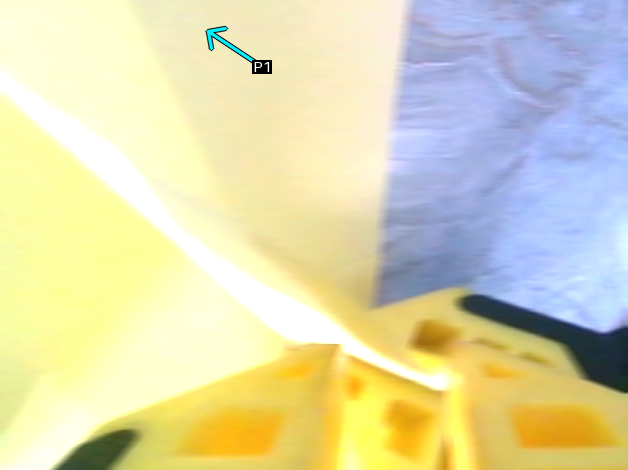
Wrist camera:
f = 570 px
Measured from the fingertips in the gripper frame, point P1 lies 29 millimeters left, 52 millimeters up and 20 millimeters forward.
